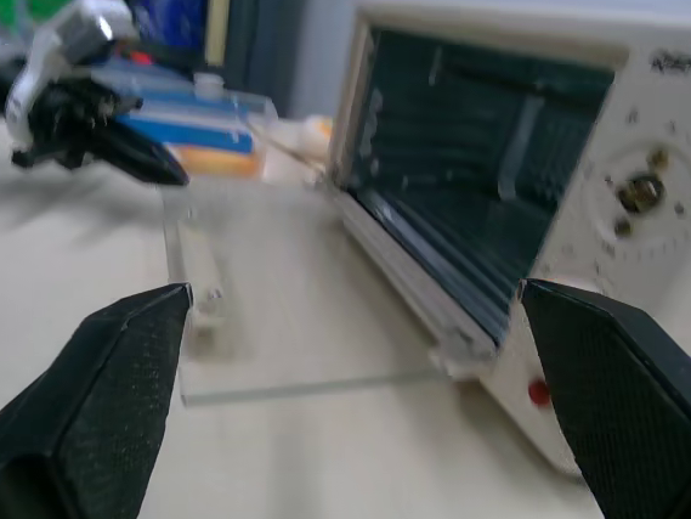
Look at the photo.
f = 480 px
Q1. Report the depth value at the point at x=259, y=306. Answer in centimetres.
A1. Somewhere near 32.0 centimetres.

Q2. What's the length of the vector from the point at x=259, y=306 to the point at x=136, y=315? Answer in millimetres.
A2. Around 247 millimetres.

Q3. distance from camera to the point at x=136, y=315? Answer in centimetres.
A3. Maybe 7.6 centimetres.

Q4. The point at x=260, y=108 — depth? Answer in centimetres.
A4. I'd say 64.8 centimetres.

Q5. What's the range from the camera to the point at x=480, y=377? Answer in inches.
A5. 10.1 inches from the camera.

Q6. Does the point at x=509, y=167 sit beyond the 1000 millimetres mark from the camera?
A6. no

